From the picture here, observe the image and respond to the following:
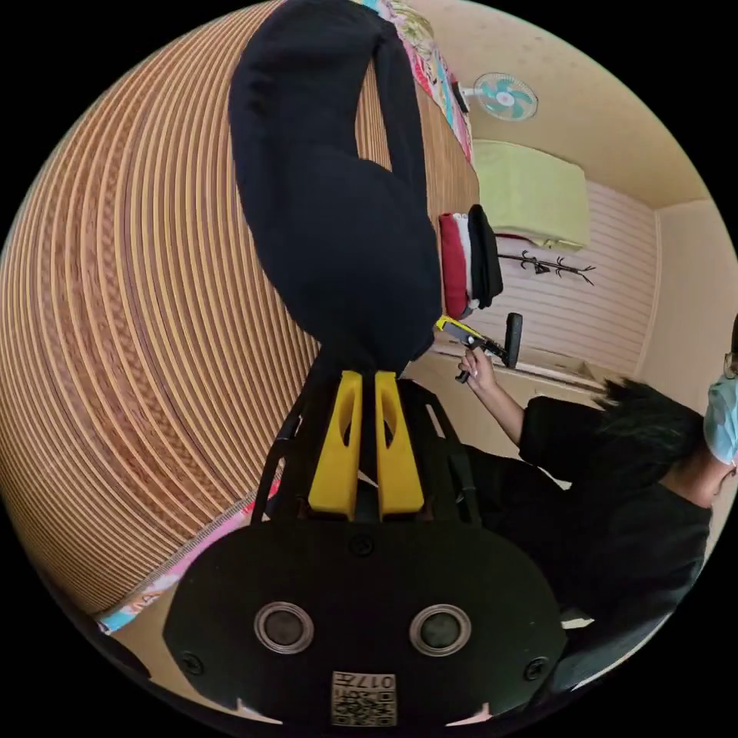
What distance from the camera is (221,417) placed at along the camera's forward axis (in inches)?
6.27

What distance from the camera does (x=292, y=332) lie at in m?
0.213

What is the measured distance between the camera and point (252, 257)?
14.9 cm

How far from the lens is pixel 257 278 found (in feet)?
0.522

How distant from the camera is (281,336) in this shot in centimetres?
20.1

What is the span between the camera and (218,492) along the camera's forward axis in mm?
152

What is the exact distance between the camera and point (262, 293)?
16.8cm

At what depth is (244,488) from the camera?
0.583 feet

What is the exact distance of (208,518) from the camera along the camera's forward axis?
0.141 meters

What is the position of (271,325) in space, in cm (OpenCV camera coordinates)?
(-9.7, -4.9, 18.8)
